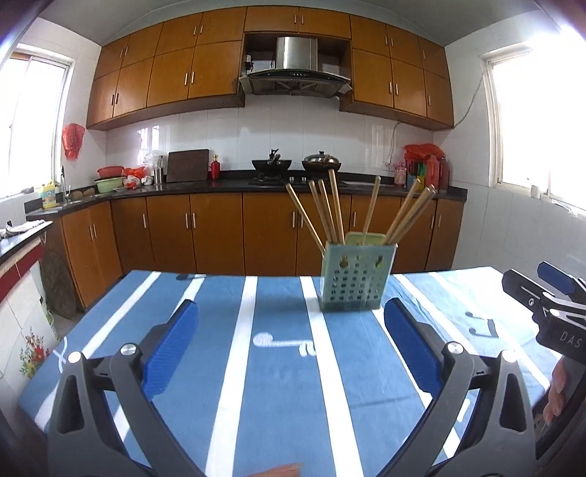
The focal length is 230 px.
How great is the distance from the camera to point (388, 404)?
0.214 metres

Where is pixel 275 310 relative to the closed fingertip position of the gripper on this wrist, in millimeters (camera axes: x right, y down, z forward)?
(-33, 105, 293)

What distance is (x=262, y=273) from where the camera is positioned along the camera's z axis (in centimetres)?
168.0

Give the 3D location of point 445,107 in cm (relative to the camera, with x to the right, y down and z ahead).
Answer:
(149.7, -128.9, 154.0)

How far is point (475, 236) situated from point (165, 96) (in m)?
2.913

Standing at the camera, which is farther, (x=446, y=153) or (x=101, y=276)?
(x=446, y=153)

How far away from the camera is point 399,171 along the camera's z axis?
6.506ft

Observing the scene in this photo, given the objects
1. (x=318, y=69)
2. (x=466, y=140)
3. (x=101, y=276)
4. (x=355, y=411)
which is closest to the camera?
(x=355, y=411)

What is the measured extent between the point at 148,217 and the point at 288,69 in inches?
59.99

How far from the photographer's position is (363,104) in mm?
1561

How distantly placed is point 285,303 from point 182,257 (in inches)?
55.25

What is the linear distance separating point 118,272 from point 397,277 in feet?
6.708

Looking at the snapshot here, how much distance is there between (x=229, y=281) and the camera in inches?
20.54

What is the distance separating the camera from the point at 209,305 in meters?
0.422

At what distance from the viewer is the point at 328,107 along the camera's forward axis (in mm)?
1859

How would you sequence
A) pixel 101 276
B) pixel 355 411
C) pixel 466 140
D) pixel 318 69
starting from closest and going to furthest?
pixel 355 411
pixel 101 276
pixel 466 140
pixel 318 69

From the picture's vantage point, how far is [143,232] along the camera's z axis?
1490 mm

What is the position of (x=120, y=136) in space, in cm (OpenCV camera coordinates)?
(-188.4, -112.7, 172.8)

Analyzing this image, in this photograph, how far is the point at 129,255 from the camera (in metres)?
1.540

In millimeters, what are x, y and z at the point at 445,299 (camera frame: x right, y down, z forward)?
(378, 148, 449)

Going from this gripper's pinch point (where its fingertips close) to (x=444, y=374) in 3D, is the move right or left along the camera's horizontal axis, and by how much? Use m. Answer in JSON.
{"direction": "right", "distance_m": 0.054}

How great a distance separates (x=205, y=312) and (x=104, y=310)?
0.784ft

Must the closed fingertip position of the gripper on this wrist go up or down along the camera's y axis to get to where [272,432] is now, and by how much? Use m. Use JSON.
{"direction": "down", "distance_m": 0.183}

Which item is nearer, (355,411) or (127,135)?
(355,411)

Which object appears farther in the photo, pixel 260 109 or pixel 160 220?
pixel 260 109

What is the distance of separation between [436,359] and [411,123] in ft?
8.151

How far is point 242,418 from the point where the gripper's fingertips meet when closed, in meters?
0.198
